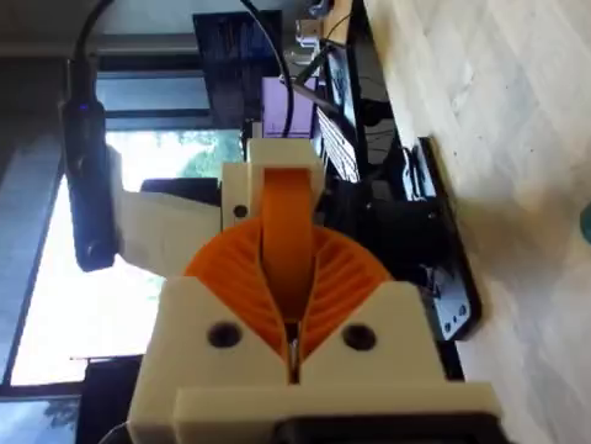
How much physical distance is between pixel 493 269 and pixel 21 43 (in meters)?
3.546

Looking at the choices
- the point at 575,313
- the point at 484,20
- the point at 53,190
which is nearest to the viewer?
the point at 575,313

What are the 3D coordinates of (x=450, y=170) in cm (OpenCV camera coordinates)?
(14.5, -4.8, 43.0)

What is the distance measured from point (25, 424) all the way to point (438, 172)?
8.056 ft

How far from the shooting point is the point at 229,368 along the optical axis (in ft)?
0.349

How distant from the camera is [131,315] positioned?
246.6 centimetres

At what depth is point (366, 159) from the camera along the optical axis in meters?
0.795

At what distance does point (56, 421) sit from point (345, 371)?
8.370 ft

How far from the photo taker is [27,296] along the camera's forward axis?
95.11 inches

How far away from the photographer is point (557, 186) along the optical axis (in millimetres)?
274

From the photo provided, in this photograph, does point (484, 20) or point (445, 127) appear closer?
point (484, 20)

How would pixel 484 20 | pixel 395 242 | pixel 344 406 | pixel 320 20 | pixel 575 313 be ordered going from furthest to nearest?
1. pixel 320 20
2. pixel 395 242
3. pixel 484 20
4. pixel 575 313
5. pixel 344 406

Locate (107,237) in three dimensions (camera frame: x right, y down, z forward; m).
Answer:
(-0.136, 0.011, 0.323)

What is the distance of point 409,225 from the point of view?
0.426 meters

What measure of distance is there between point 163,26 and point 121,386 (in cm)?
244.8

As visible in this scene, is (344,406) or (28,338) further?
(28,338)

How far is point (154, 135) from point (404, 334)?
11.640ft

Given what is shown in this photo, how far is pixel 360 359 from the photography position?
0.109 m

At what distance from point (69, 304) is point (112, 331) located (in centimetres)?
29.3

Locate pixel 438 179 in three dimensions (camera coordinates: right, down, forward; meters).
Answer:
(0.141, -0.042, 0.449)

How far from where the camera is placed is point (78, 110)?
288 mm

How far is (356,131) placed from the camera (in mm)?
811

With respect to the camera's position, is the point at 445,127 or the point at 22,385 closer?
the point at 445,127
